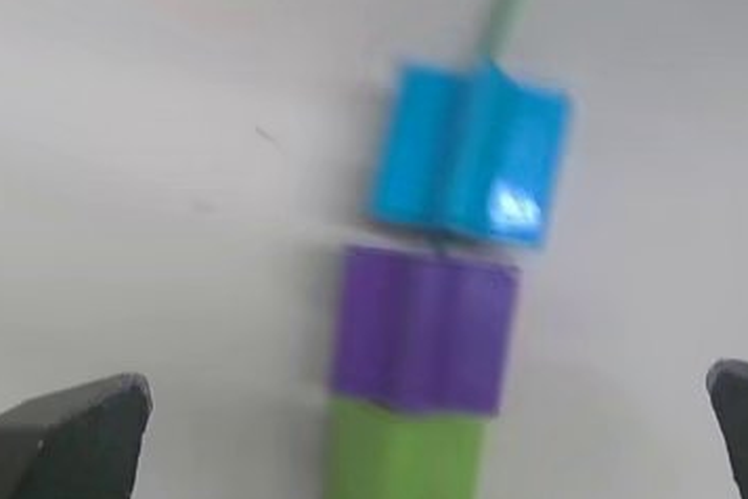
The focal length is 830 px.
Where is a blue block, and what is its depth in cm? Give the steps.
Pixel: (474, 143)
Edge pixels: (454, 233), (492, 63)
Size in the image = √((492 − 454)² + (233 − 63)²) = 174 px
Actual size ≈ 3.1 cm
Depth = focal length × actual size ÷ size in the image = 830 × 3.1 ÷ 174 = 14.8 cm
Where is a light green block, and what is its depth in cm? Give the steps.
Pixel: (401, 481)
Edge pixels: (325, 475), (474, 497)
Size in the image = √((474 − 325)² + (497 − 475)²) = 151 px
Actual size ≈ 3.1 cm
Depth = focal length × actual size ÷ size in the image = 830 × 3.1 ÷ 151 = 17.0 cm
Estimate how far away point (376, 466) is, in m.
0.158
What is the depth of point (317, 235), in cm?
18.7
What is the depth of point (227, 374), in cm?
19.2
